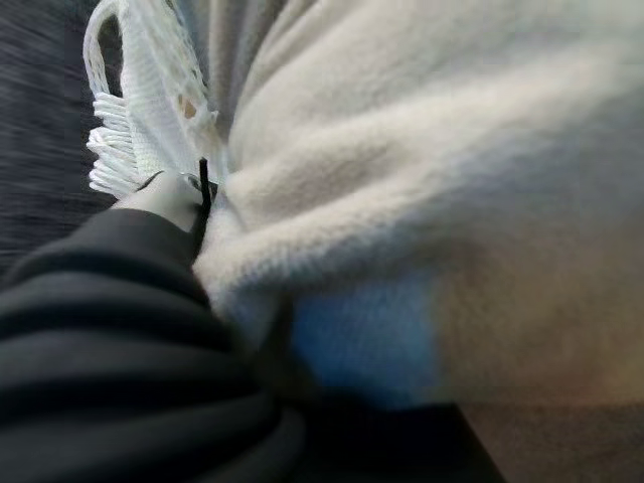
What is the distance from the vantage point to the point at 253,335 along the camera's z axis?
62mm

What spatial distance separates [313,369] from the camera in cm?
6.2

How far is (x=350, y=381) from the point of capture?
60mm

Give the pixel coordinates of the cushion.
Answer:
(422, 150)

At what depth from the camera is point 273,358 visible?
0.063m

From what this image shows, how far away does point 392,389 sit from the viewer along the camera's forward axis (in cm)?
6.0
